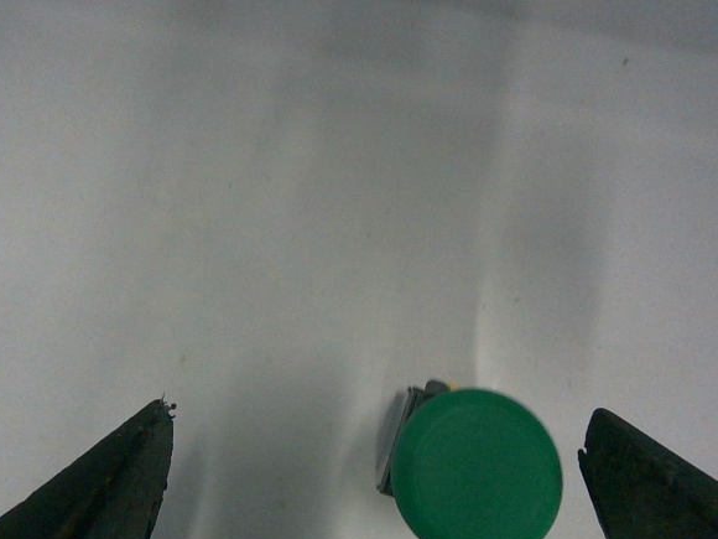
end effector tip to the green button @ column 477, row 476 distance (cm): 2.7
